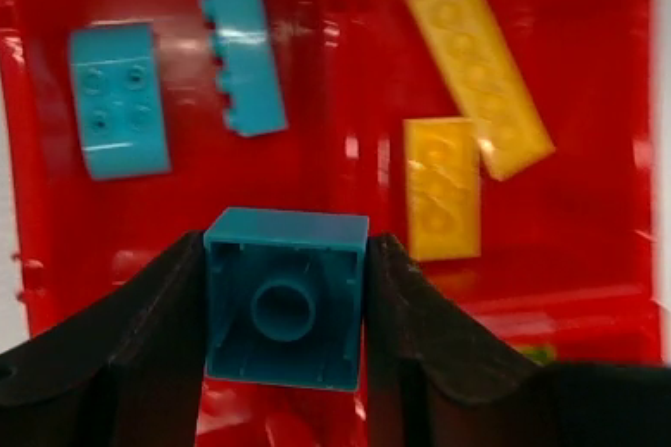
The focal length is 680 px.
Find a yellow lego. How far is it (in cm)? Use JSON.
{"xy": [452, 12], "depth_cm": 30.6}
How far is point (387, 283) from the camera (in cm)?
11.0
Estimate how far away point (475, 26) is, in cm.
30.8
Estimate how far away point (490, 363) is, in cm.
7.8
